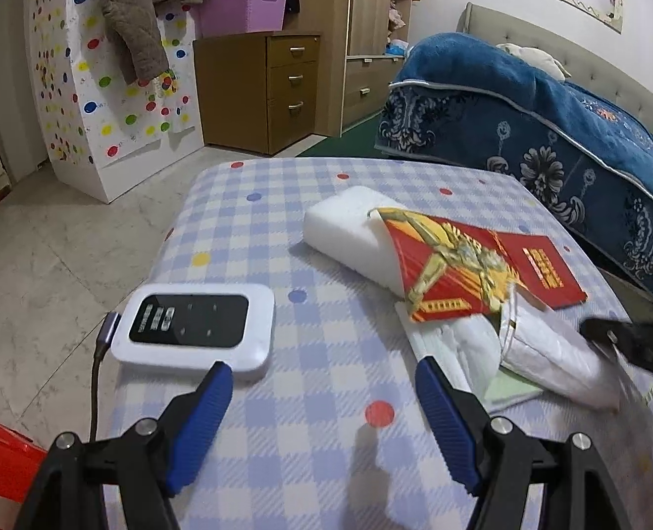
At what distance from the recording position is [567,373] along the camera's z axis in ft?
0.453

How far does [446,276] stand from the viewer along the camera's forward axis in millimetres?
169

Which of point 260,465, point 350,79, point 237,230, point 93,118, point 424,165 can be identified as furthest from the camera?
point 350,79

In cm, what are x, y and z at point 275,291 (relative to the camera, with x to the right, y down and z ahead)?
(-3.3, 1.7, 19.6)

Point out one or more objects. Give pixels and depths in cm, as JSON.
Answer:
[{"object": "black screen", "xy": [196, 327], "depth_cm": 15.2}, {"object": "checked tablecloth", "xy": [325, 263], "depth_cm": 21.8}, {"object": "white foam block", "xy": [349, 233], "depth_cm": 20.0}, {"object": "blue cover", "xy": [547, 119], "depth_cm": 36.9}, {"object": "pale green sheet", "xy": [513, 389], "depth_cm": 13.7}, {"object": "white plastic wrapper", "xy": [557, 352], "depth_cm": 14.3}]

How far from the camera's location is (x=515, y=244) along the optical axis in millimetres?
227

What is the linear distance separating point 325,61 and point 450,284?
1510 mm

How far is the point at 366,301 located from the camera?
0.193 meters

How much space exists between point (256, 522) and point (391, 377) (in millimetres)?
103

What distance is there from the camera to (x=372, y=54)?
4.855ft

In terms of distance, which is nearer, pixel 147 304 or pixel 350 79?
pixel 147 304

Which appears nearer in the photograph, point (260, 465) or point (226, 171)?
point (260, 465)

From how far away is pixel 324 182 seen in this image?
30.8cm

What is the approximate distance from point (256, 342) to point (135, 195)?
4.232 ft

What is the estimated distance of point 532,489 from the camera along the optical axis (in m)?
0.101

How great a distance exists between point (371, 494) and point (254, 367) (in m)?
0.083

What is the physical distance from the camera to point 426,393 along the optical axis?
9.3 centimetres

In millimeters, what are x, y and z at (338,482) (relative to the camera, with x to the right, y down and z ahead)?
(6, 98, 112)
